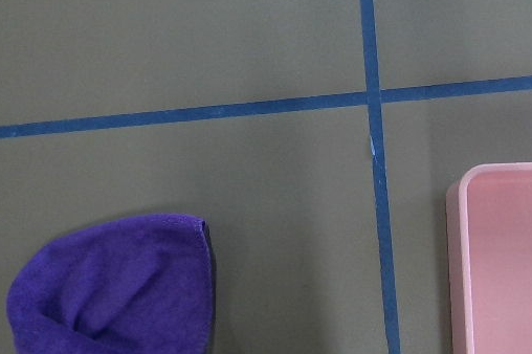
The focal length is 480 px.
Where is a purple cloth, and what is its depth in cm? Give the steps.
Location: (108, 322)
Edges: (8, 317), (213, 317)
Apparent span = 213 − 8 = 205 px
True span ≈ 15.0 cm
Depth = focal length × true span / apparent span = 480 × 15.0 / 205 = 35.1 cm
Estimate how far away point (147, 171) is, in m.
0.382
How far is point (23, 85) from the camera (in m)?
0.390
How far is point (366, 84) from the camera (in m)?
0.370
